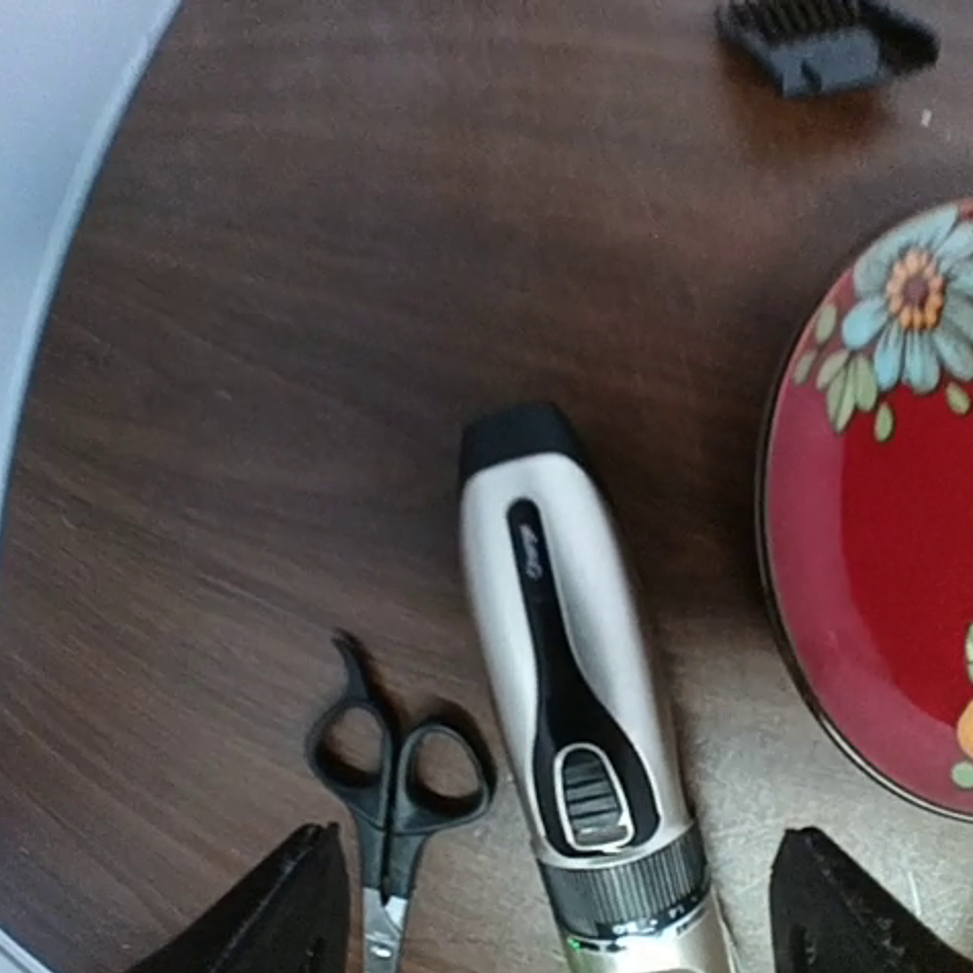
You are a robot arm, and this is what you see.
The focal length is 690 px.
1. Would rotating the camera to the left push the comb further from the centre of view?
yes
2. Suppose the comb was the goal and the gripper had been traveling to the right as the camera sees it. Has it stopped short or overshot?
stopped short
3. Spin the picture a full turn in its own plane. Which side of the scissors is the black-and-silver hair clipper on then, left or right?
right
4. Suppose the robot spins its wrist half a turn around the camera's viewing axis. Would the black-and-silver hair clipper then appear left or right of the scissors?
left
